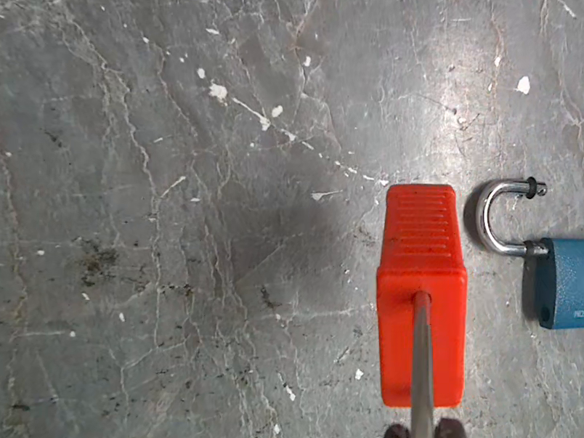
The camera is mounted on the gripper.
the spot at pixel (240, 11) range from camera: 0.179 metres
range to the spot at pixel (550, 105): 0.203 metres
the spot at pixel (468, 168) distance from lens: 0.197 metres
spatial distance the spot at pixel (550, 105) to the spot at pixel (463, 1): 0.061 metres
